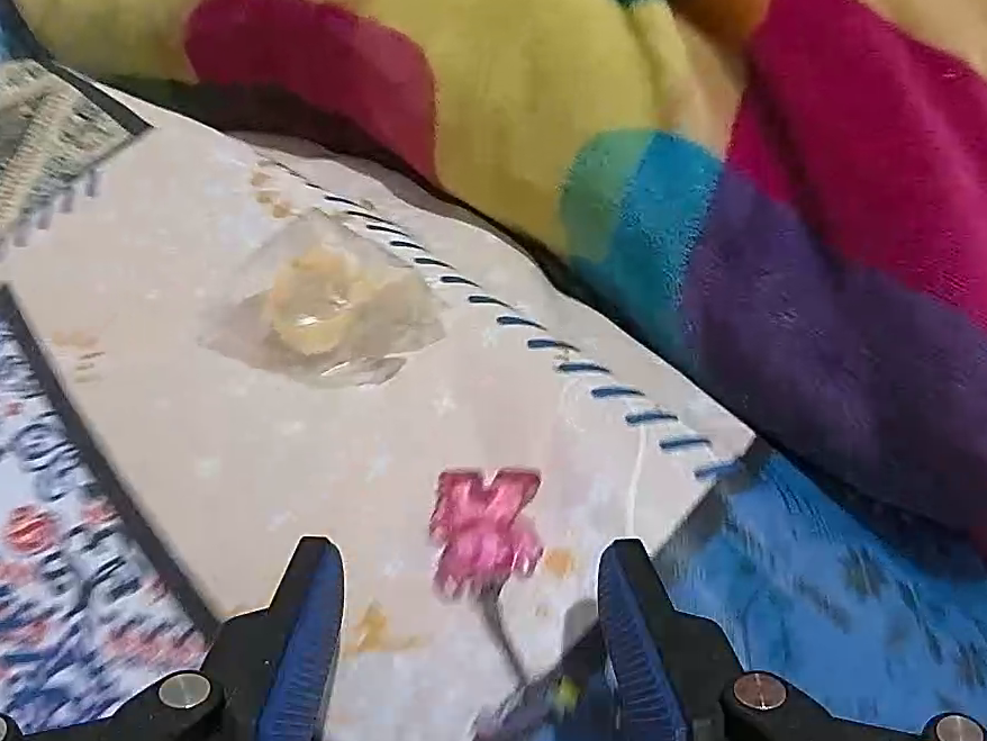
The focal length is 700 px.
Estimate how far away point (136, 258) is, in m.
0.189
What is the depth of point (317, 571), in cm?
10.6
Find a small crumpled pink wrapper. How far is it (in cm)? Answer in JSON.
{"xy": [485, 523], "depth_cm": 14.2}
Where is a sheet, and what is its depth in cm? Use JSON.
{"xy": [260, 419], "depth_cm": 15.8}
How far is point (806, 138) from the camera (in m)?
0.174
